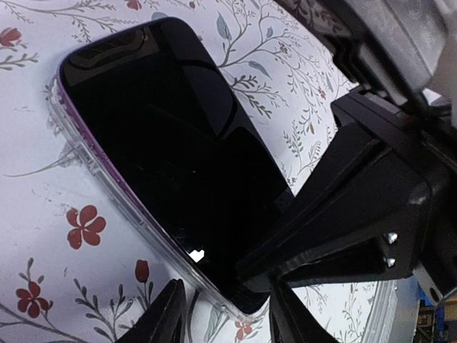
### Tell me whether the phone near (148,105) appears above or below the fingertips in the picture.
Above.

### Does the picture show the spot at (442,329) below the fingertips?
Yes.

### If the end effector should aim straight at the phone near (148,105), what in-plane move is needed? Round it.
Left 3 cm and up 7 cm.

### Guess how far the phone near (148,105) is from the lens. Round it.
9 cm.

